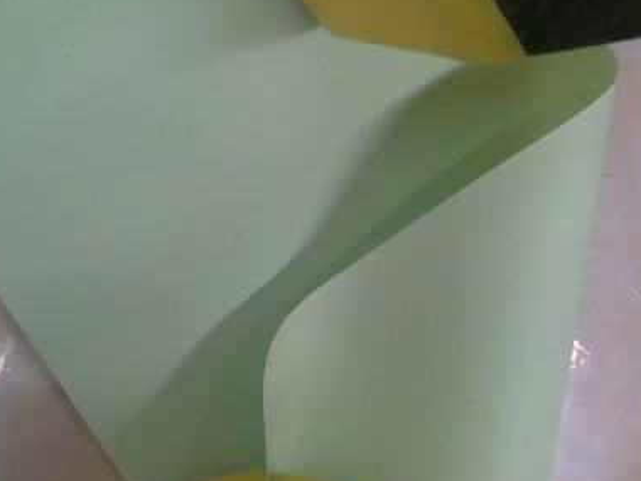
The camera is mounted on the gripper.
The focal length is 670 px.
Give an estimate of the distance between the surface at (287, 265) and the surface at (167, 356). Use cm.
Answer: About 2 centimeters.
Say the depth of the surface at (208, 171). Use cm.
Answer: About 9 centimeters.
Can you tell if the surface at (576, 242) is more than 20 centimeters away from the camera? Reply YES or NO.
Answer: NO.
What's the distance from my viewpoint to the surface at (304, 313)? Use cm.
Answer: About 10 centimeters.
